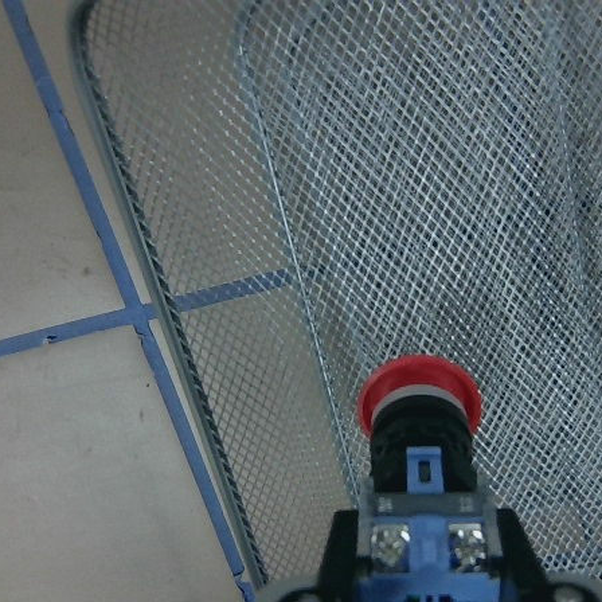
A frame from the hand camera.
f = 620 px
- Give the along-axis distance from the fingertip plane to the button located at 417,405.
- 2.8 cm
